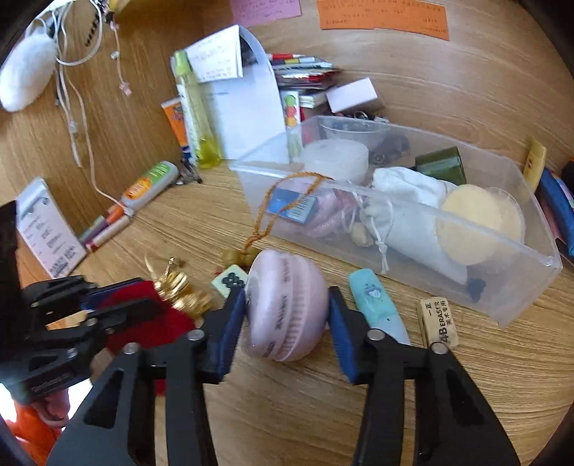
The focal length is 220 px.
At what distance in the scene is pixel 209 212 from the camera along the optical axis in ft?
0.846

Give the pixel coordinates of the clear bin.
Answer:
(502, 301)

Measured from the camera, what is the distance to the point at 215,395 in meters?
0.111

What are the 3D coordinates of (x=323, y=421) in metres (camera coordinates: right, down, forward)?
(0.023, 0.105, 0.094)

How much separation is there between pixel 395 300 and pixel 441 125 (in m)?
0.303

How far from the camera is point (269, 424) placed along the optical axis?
0.095m

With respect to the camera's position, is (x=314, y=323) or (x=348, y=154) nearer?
(x=314, y=323)

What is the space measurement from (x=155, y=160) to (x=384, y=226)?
404 millimetres

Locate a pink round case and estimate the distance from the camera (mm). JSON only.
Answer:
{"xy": [286, 312], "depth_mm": 96}

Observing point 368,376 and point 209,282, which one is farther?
point 209,282

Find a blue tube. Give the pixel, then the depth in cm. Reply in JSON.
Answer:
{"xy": [376, 305], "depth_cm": 13.0}

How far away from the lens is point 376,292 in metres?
0.137

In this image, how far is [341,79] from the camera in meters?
0.291

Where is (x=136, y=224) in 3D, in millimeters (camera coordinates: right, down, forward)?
(-212, -20, 271)

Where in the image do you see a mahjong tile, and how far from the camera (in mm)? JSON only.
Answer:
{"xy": [229, 279], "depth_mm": 161}

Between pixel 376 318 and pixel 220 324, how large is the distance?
0.309 ft

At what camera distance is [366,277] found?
0.148 meters

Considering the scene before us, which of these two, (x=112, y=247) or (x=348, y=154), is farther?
(x=112, y=247)

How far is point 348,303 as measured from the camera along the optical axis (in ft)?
0.493

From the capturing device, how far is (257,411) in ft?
0.337

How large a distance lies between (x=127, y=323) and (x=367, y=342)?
0.135m
